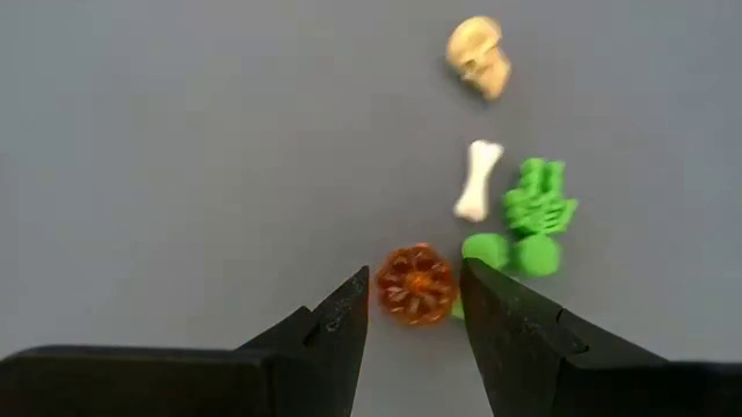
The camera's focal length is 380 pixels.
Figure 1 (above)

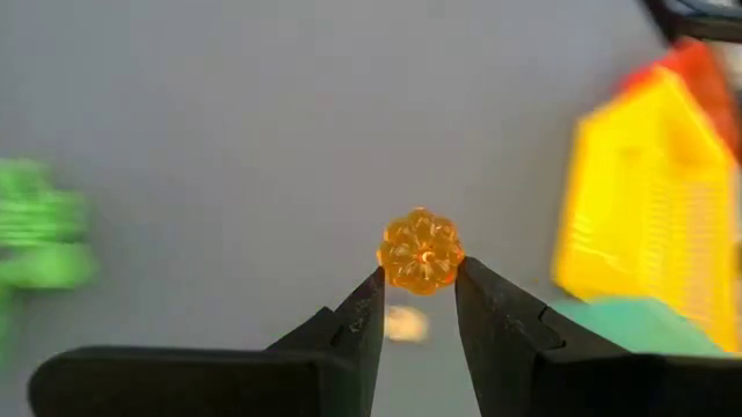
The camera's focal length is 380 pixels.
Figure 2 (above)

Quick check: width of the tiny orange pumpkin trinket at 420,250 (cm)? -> About 2.1 cm
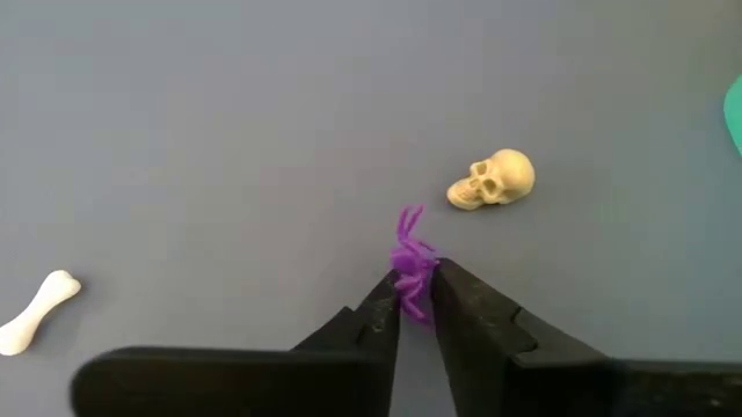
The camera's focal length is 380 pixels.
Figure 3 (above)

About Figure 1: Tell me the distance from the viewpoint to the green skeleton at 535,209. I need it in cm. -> About 10.8 cm
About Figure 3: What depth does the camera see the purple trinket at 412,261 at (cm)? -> About 9.6 cm
